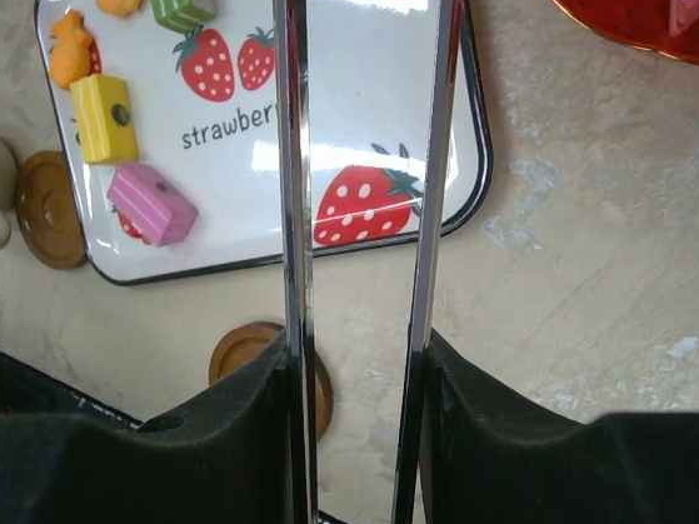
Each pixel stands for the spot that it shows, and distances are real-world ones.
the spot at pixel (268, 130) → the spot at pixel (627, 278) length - 25.0 cm
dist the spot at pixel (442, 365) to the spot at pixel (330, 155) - 25.3 cm
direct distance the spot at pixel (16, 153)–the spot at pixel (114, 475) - 55.5 cm
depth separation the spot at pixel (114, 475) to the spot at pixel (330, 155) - 29.6 cm
